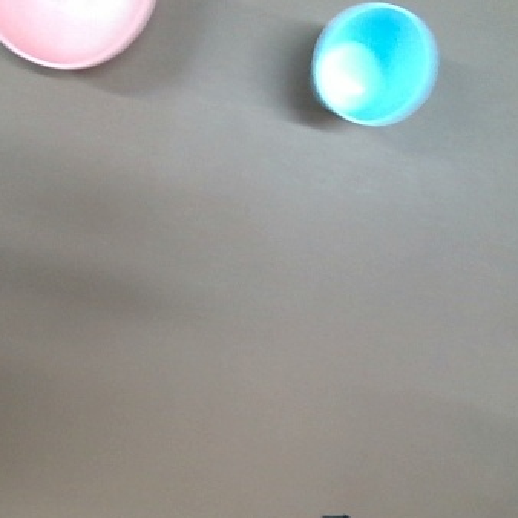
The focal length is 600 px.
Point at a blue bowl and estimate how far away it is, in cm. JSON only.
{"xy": [376, 57], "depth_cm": 45.2}
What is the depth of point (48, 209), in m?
0.507
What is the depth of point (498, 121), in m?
0.468
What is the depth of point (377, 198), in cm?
49.0
